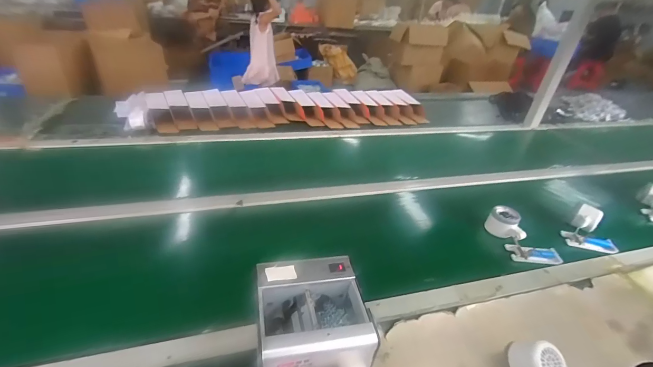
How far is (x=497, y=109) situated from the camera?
5.389 ft

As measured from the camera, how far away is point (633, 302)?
1.928ft

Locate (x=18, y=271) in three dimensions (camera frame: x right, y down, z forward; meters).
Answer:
(-0.807, 0.231, 0.812)

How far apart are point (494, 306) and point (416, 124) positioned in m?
0.87

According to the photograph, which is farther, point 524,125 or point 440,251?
point 524,125

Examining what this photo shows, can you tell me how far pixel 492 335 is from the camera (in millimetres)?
503

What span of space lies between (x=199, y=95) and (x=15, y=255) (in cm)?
69.0

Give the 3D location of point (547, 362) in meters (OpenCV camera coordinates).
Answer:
(0.288, 0.233, 0.417)

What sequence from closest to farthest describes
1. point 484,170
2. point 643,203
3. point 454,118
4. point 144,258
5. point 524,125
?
point 643,203 < point 144,258 < point 524,125 < point 484,170 < point 454,118

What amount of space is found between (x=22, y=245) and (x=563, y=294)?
127.8 cm

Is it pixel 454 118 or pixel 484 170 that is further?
pixel 454 118

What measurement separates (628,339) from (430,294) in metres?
0.32

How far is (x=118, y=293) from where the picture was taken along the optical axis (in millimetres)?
1039

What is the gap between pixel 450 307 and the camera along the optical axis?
1.761ft

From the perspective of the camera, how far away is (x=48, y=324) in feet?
2.75

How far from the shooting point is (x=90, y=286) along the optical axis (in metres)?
0.98

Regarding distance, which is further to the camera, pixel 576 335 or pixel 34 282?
pixel 34 282

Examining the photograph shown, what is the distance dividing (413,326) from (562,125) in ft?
4.52

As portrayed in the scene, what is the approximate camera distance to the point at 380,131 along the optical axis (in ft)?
3.90

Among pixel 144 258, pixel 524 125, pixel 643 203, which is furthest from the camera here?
pixel 524 125

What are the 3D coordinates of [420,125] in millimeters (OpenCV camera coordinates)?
(377, -233, 1289)

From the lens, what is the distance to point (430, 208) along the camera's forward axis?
0.84m

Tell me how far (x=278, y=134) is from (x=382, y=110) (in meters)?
0.42
